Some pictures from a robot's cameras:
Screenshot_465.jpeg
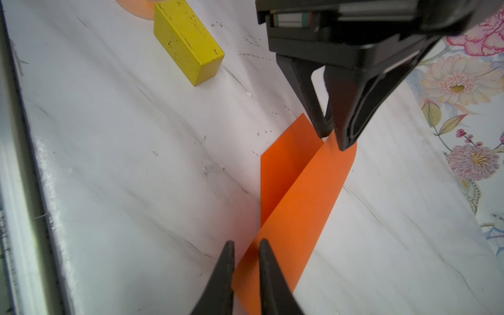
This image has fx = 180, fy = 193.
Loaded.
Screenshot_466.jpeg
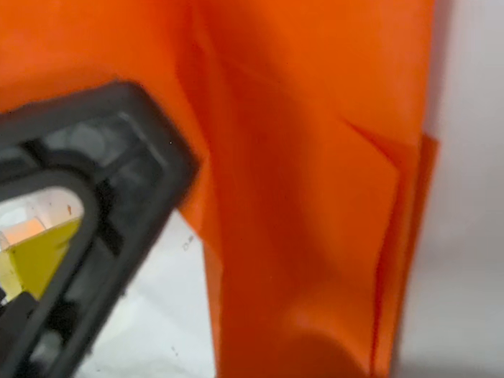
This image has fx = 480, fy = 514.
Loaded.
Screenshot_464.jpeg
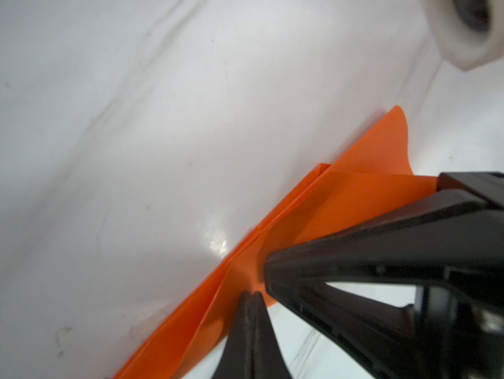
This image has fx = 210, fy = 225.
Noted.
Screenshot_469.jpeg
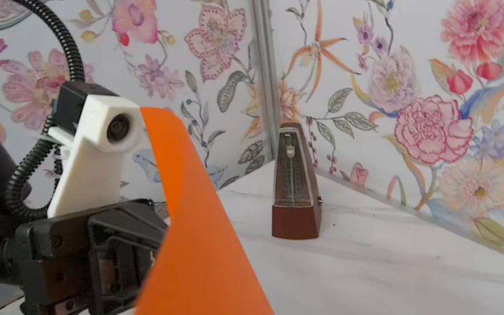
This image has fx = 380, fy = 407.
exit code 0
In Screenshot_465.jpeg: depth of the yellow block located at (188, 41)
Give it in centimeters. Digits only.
14.6
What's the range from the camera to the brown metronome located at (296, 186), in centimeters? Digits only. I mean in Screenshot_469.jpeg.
69.7
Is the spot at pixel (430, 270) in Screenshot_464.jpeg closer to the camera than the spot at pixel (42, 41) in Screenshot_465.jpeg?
Yes.
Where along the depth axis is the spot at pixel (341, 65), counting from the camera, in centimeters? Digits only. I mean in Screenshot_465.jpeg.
7.7
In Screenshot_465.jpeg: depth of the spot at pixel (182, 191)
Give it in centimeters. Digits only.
13.9
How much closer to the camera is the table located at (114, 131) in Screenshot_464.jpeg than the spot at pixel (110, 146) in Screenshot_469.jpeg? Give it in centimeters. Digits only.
20.2
